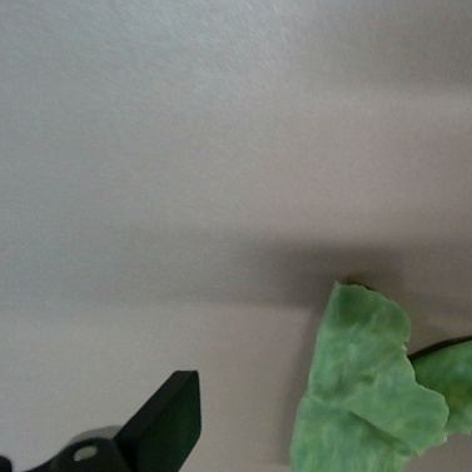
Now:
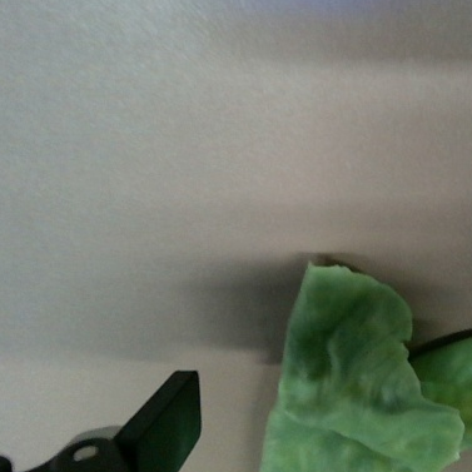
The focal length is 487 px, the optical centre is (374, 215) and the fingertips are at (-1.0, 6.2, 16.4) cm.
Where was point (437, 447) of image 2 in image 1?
[428, 426]
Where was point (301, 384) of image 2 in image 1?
[325, 375]
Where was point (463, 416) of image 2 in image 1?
[449, 403]
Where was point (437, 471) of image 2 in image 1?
[428, 446]
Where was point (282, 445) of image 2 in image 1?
[309, 424]
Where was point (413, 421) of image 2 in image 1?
[410, 404]
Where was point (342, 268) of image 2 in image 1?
[360, 286]
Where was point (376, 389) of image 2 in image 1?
[382, 378]
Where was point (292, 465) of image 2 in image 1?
[316, 442]
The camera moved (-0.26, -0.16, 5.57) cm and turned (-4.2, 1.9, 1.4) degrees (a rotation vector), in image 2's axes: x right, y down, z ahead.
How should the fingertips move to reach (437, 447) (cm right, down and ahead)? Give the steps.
Same point in image 1: (428, 426)
Lens distortion: small
With the camera's turn undone = (428, 426) rotated by (4.2, -1.9, -1.4) degrees = (415, 383)
Parallax in y = 383 − 447 = -64 px
Pixels from centre = 383 − 215 = 168 px
Depth = (focal length × move down − pixels from centre × move ahead) / parallax = (487 × (-0.16) − 168 × 5.57) / (-64) = (-77.92 − 935.76) / (-64) = -1013.68 / (-64) = 15.8 cm
Right of the camera = (x − centre x) × depth / focal length = (437 − 374) × 15.8 / 487 = 2.0 cm
Down from the camera = (y − centre y) × depth / focal length = (447 − 215) × 15.8 / 487 = 7.5 cm
From the fingertips = (right, down, depth) − fingertips = (2.0, 7.5, 15.8) − (-1.0, 6.2, 16.4) = (3.0, 1.3, -0.6) cm
Between the fingers? maybe
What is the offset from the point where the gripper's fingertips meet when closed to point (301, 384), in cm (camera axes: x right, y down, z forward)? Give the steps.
Same point in image 1: (325, 375)
Lens distortion: small
With the camera's turn undone = (325, 375) rotated by (4.2, -1.9, -1.4) degrees = (313, 338)
Parallax in y = 338 − 384 = -46 px
Pixels from centre = 338 − 215 = 123 px
Depth = (focal length × move down − pixels from centre × move ahead) / parallax = (487 × (-0.16) − 123 × 5.57) / (-46) = (-77.92 − 685.11) / (-46) = -763.03 / (-46) = 16.6 cm
Right of the camera = (x − centre x) × depth / focal length = (301 − 374) × 16.6 / 487 = -2.5 cm
Down from the camera = (y − centre y) × depth / focal length = (384 − 215) × 16.6 / 487 = 5.8 cm
From the fingertips = (right, down, depth) − fingertips = (-2.5, 5.8, 16.6) − (-1.0, 6.2, 16.4) = (-1.5, -0.4, 0.2) cm
Between the fingers? yes
